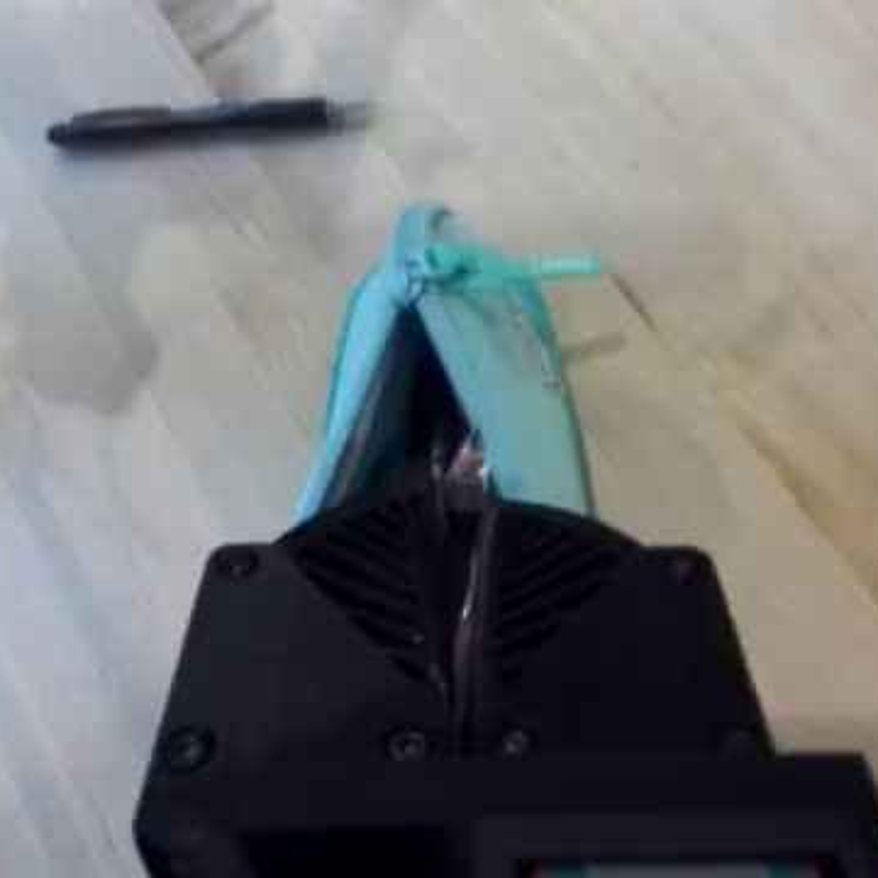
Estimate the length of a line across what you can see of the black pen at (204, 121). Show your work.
True size ≈ 14.4 cm
Edge pixels: (47, 132), (368, 110)
Apparent size = sqrt((368 - 47)^2 + (132 - 110)^2) = 322 px
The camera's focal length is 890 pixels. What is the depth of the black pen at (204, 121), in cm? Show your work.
Depth = focal length * true size / apparent size = 890 * 14.4 / 322 = 39.8 cm
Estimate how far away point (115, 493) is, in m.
0.36
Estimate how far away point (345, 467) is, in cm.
24.3
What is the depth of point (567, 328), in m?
0.35
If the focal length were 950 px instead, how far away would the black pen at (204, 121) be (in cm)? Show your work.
Depth = focal length * true size / apparent size = 950 * 14.4 / 322 = 42.5 cm
